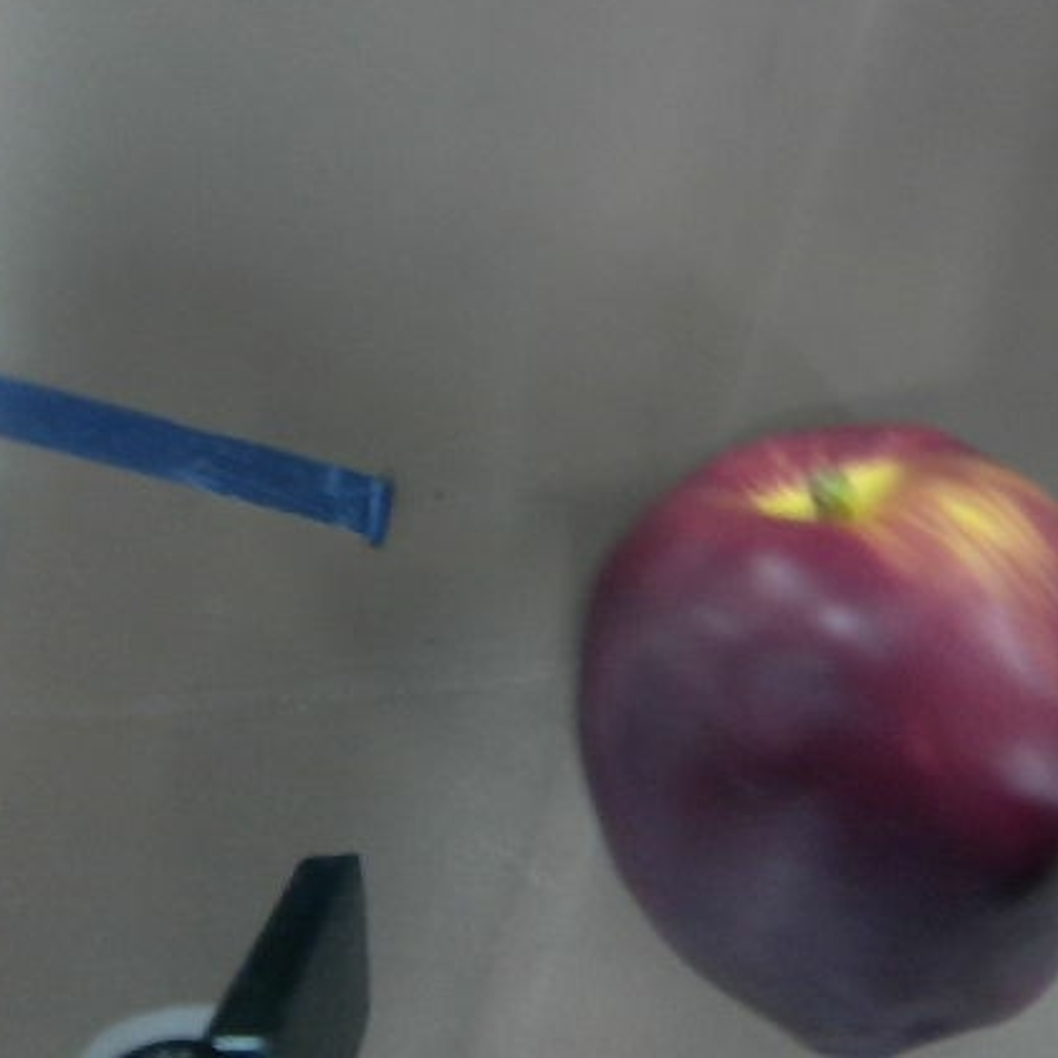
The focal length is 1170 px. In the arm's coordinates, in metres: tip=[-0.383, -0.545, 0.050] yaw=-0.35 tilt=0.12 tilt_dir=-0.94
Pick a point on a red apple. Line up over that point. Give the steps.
Red apple: at (854, 705)
Where the gripper would land: (667, 730)
Gap right in the picture ≈ 0.022 m
Gap up in the picture ≈ 0.018 m
Picture right, in the arm's axes = (cos(yaw), sin(yaw)) = (cos(-0.35), sin(-0.35)) = (0.939, -0.343)
Picture up, in the arm's axes = (-sin(yaw), cos(yaw)) = (0.343, 0.939)
Move = gap right * picture right + gap up * picture up = 0.022 * (0.939, -0.343) + 0.018 * (0.343, 0.939) = (0.027, 0.009) m
Goal = tip + move = (-0.383, -0.545) + (0.027, 0.009) = (-0.356, -0.536) m
Length of the move = sqrt(0.027^2 + 0.009^2) = 0.028 m
Lined up already (within 0.02 m)? 0.028 >= 0.02, so no
